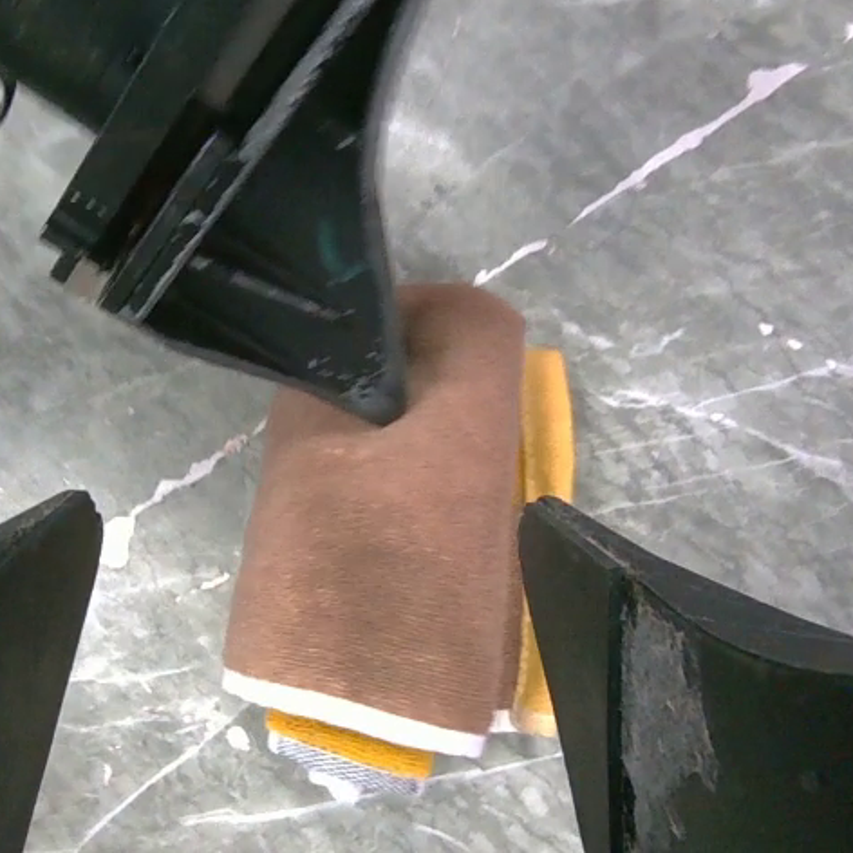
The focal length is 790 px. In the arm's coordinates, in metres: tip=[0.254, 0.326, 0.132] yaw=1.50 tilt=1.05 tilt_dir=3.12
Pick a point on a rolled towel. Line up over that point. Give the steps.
Rolled towel: pixel (380, 528)
Spot straight below the gripper: (338, 526)
Error right in the picture: about 0.011 m
Error up in the picture: about 0.000 m
Picture right, in the arm's axes = (cos(yaw), sin(yaw)) = (cos(1.50), sin(1.50)) = (0.071, 0.997)
Picture up, in the arm's axes = (-sin(yaw), cos(yaw)) = (-0.997, 0.071)
Move = error right * picture right + error up * picture up = 0.011 * (0.071, 0.997) + 0.000 * (-0.997, 0.071) = (0.001, 0.011) m
New position = tip + move = (0.254, 0.326) + (0.001, 0.011) = (0.255, 0.337) m
Length of the move = sqrt(0.001^2 + 0.011^2) = 0.011 m
Lined up before moving (within 0.02 m)? 0.011 < 0.02, so yes
